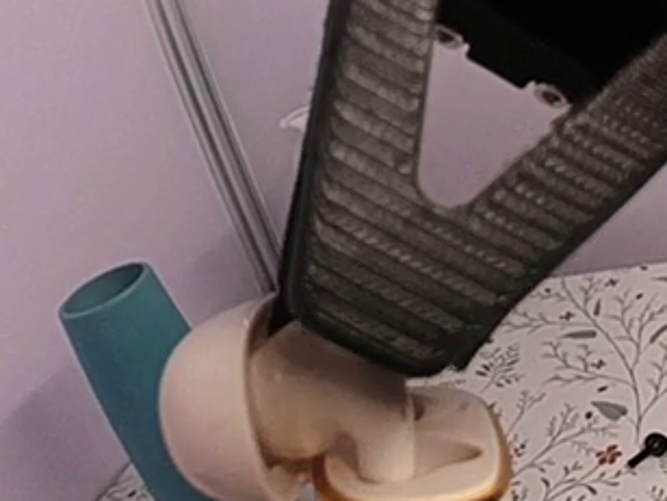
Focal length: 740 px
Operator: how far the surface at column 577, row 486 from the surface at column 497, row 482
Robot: Approximately 43.4 centimetres.
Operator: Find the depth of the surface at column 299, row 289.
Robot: Approximately 7.0 centimetres.
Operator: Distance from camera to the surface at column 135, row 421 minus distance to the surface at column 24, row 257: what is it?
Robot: Approximately -14.6 centimetres.
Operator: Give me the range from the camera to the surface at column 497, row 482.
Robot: Approximately 7.2 centimetres.
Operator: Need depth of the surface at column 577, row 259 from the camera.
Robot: Approximately 74.6 centimetres.
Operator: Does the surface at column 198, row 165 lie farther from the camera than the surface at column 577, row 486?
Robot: Yes.
